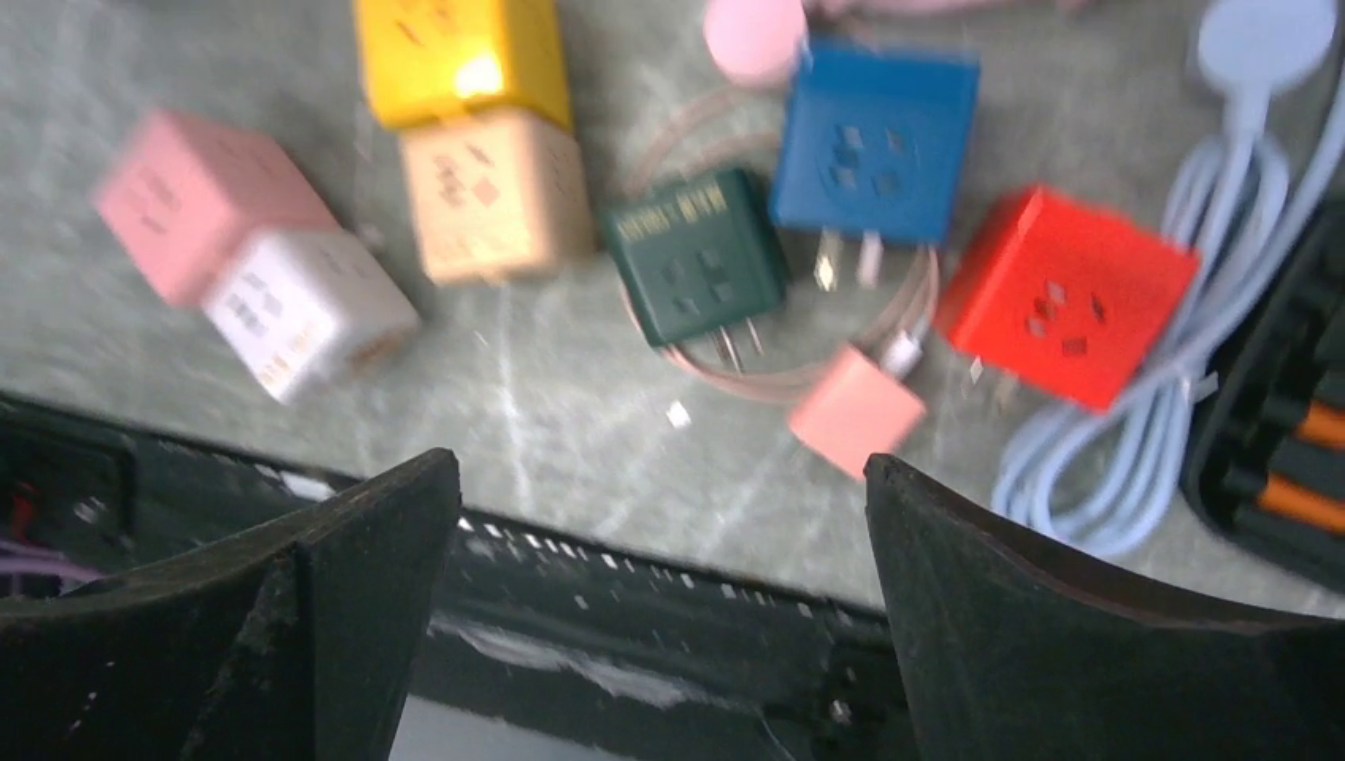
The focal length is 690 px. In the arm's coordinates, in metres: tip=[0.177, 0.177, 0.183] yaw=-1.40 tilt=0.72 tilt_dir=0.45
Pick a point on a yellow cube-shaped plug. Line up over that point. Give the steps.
Yellow cube-shaped plug: at (463, 56)
Where the gripper would land: (764, 351)
Gap right in the picture ≈ -0.099 m
Gap up in the picture ≈ 0.114 m
Picture right, in the arm's axes = (cos(yaw), sin(yaw)) = (cos(-1.40), sin(-1.40)) = (0.170, -0.985)
Picture up, in the arm's axes = (-sin(yaw), cos(yaw)) = (0.985, 0.170)
Move = gap right × picture right + gap up × picture up = -0.099 × (0.170, -0.985) + 0.114 × (0.985, 0.170) = (0.095, 0.117) m
Target = tip + move = (0.177, 0.177) + (0.095, 0.117) = (0.272, 0.294) m
Length of the move = √(0.095² + 0.117²) = 0.151 m
Lined up before the move (within 0.02 m)? 0.151 ≥ 0.02, so no
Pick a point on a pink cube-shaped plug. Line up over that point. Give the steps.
Pink cube-shaped plug: at (203, 183)
Where the gripper would land: (764, 351)
Gap right in the picture ≈ -0.220 m
Gap up in the picture ≈ 0.073 m
Picture right, in the arm's axes = (cos(yaw), sin(yaw)) = (cos(-1.40), sin(-1.40)) = (0.170, -0.985)
Picture up, in the arm's axes = (-sin(yaw), cos(yaw)) = (0.985, 0.170)
Move = gap right × picture right + gap up × picture up = -0.220 × (0.170, -0.985) + 0.073 × (0.985, 0.170) = (0.035, 0.229) m
Target = tip + move = (0.177, 0.177) + (0.035, 0.229) = (0.212, 0.406) m
Length of the move = √(0.035² + 0.229²) = 0.232 m
Lined up before the move (within 0.02 m)? 0.232 ≥ 0.02, so no
